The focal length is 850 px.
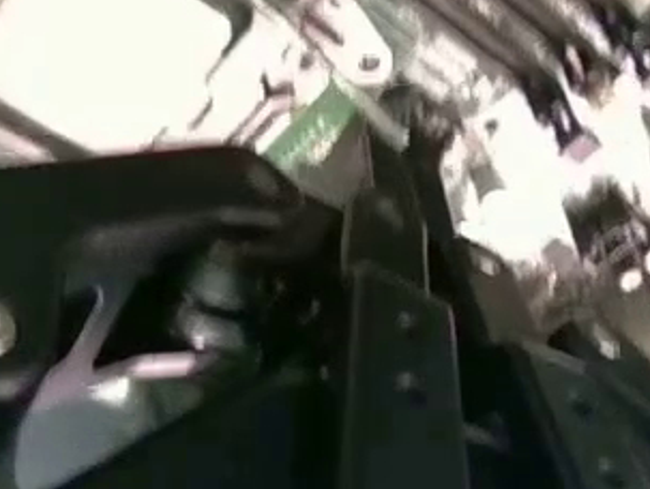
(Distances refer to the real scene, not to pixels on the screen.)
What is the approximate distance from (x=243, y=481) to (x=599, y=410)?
0.042 metres

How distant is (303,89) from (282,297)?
7.1cm

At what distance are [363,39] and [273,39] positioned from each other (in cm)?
1.9

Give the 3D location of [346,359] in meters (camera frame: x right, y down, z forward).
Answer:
(0.002, 0.011, 0.086)

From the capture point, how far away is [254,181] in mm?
113

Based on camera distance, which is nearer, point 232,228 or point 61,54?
point 232,228

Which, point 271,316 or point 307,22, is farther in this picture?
point 307,22

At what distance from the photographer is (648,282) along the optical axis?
218mm

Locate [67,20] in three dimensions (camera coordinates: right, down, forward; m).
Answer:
(-0.049, -0.042, 0.158)

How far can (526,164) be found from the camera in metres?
0.196

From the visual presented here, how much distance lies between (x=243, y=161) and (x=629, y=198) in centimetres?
12.0

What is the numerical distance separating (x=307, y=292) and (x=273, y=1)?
0.232ft

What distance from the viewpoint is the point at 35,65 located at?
6.47 inches

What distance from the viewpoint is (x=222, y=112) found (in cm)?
17.6

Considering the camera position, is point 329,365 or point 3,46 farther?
point 3,46

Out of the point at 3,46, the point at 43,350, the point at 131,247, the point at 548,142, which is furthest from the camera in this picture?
the point at 548,142

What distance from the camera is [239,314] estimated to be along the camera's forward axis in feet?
0.369

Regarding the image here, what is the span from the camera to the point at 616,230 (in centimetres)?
19.6

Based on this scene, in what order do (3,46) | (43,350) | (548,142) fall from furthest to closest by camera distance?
1. (548,142)
2. (3,46)
3. (43,350)

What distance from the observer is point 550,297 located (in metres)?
0.224

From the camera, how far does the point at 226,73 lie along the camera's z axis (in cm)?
16.9

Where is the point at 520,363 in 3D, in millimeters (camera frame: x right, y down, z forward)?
(22, 14, 99)

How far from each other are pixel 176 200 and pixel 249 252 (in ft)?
0.041
